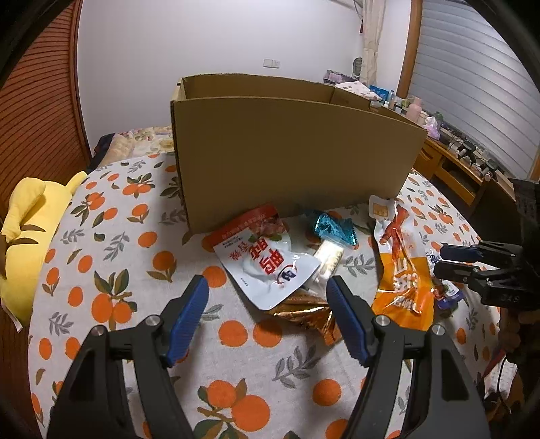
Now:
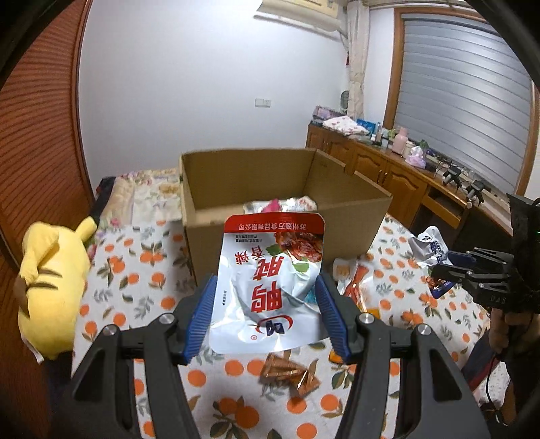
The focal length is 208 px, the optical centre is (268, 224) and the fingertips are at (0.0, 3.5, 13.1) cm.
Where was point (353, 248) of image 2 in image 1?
[385, 187]
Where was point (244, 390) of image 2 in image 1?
[248, 370]
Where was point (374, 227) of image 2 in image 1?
[405, 169]
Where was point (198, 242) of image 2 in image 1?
[189, 127]
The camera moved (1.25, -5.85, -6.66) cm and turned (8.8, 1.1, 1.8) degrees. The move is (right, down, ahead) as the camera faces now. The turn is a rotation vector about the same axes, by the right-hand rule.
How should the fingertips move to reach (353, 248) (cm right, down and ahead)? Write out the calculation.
Same point in image 1: (385, 187)
Lens distortion: too large to triangulate
Depth by eye ≈ 32.4 cm
Right of the camera ≈ 14.1 cm
Down from the camera ≈ 3.9 cm
Offset = (right, down, depth) − fingertips = (14.1, 3.9, 32.4) − (0.0, 3.5, 13.1) = (14.1, 0.4, 19.3) cm
If I closed now, would that point be between the fingertips? no
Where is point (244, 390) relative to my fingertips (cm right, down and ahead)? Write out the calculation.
Same point in image 1: (248, 370)
Lens distortion: too large to triangulate
Depth by eye ≈ 16.2 cm
Right of the camera ≈ -2.4 cm
Down from the camera ≈ 17.1 cm
Offset = (right, down, depth) − fingertips = (-2.4, 17.1, 16.2) − (0.0, 3.5, 13.1) = (-2.4, 13.6, 3.1) cm
If I closed now, would that point be between the fingertips? no
